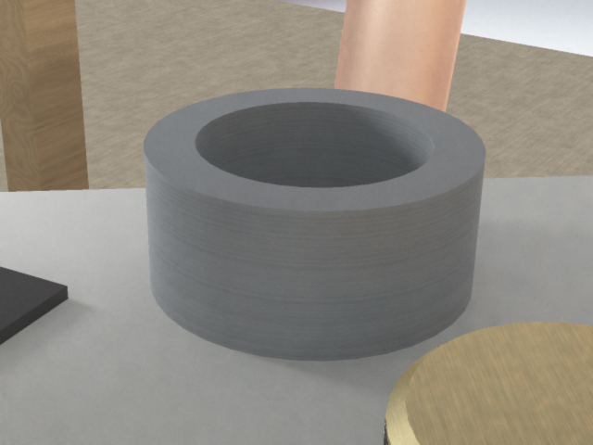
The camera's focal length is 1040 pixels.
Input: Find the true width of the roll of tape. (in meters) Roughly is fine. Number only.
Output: 0.10
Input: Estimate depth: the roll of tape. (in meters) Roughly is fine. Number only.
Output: 0.29
